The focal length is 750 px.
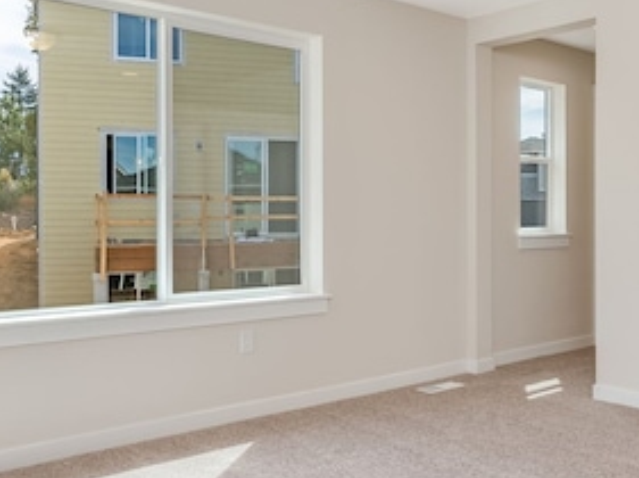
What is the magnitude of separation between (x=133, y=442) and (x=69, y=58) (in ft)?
6.28

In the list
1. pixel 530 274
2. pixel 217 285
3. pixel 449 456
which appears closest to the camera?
pixel 449 456

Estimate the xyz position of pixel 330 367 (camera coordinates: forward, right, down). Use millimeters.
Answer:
(4633, 81, 785)

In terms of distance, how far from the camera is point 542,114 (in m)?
6.07

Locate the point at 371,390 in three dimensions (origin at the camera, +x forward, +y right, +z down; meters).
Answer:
(4.80, 0.34, 0.96)

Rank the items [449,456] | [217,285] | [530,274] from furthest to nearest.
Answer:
[530,274], [217,285], [449,456]

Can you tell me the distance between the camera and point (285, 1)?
14.4ft

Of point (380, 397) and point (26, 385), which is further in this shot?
point (380, 397)

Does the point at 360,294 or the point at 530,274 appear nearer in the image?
the point at 360,294

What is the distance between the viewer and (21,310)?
3675mm

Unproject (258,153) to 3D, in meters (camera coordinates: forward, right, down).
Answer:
(4.49, -0.35, -0.50)

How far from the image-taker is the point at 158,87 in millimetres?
4068

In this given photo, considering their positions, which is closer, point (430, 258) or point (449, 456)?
point (449, 456)

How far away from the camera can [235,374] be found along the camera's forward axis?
13.9 ft

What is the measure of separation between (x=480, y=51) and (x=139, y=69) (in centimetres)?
248

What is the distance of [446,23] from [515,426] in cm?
279

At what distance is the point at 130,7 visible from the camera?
3.95 metres

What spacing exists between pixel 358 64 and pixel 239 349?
1893 mm

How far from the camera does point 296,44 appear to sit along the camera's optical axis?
15.1ft

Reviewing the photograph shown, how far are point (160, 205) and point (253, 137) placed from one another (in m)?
0.73

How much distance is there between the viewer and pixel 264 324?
4.34 metres

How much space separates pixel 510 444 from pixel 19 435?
2.29 m

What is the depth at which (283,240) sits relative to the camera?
4.63 m
